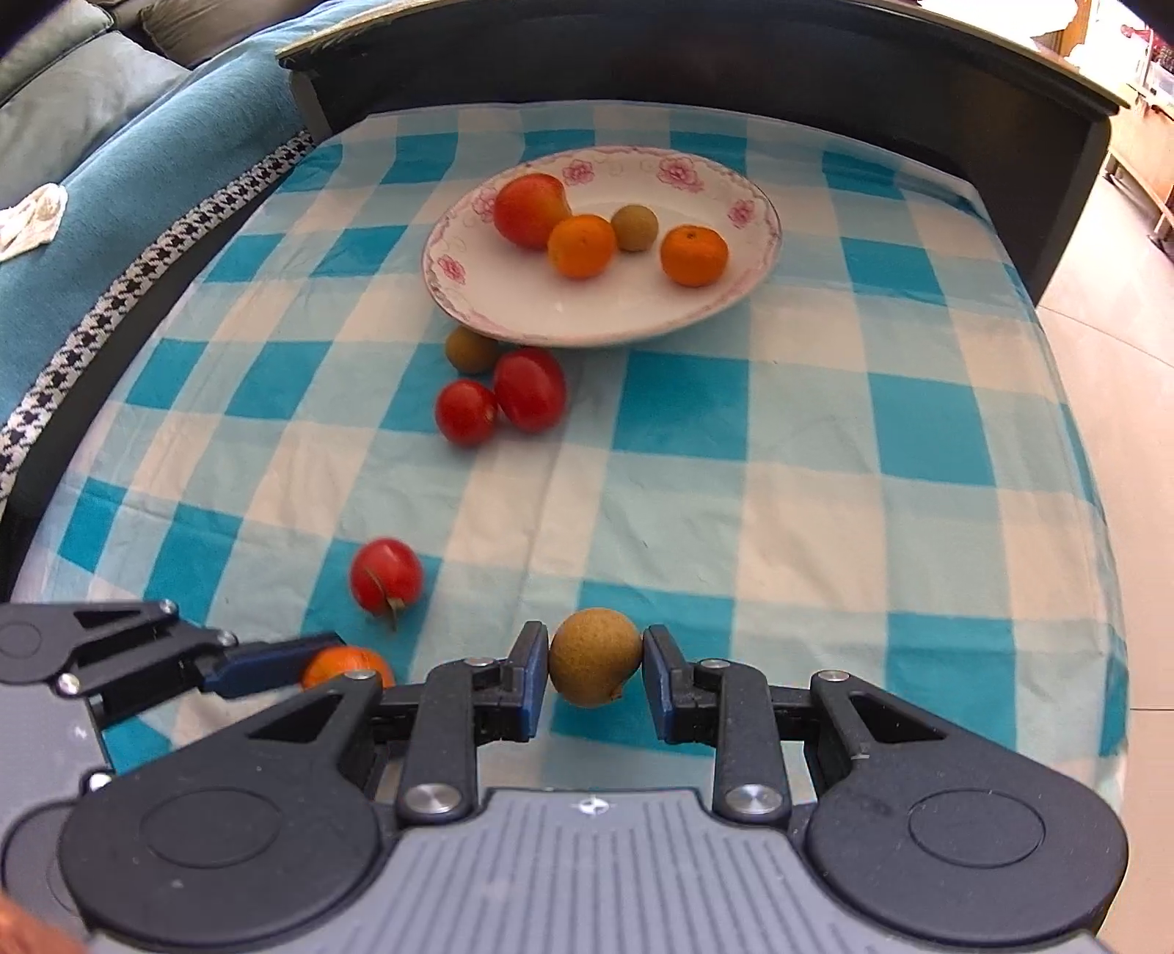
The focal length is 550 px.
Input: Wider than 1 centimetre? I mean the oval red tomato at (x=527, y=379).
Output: yes
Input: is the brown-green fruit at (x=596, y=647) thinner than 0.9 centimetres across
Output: no
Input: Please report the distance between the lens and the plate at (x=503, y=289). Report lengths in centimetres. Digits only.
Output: 26.8
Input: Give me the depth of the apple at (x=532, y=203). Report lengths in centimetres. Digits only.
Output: 25.4
